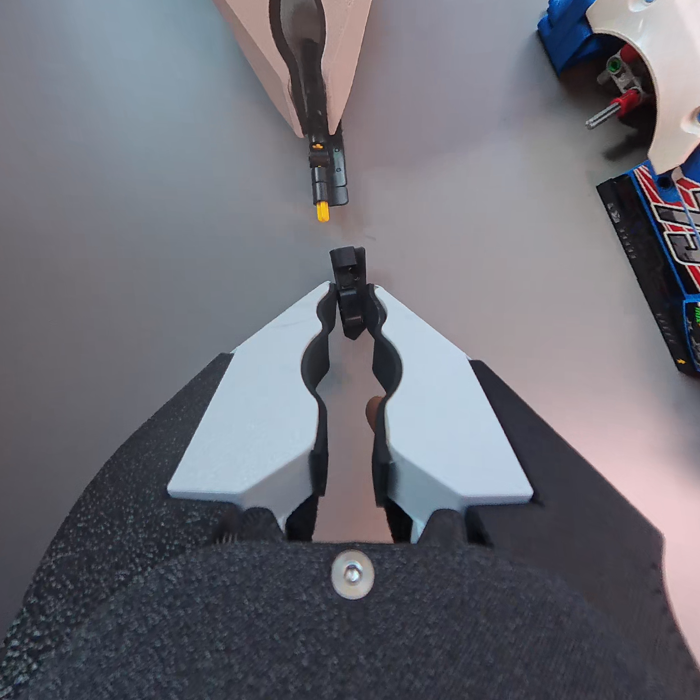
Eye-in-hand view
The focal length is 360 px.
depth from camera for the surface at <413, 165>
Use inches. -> About 6.4 in.
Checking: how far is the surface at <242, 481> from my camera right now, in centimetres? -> Somewhere near 6.8 cm.
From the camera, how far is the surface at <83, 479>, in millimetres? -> Estimated at 169 mm.
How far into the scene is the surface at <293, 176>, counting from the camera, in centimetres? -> Roughly 16.2 cm.
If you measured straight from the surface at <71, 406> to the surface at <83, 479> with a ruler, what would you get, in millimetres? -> They're about 33 mm apart.
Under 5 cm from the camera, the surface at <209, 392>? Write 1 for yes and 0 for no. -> 0
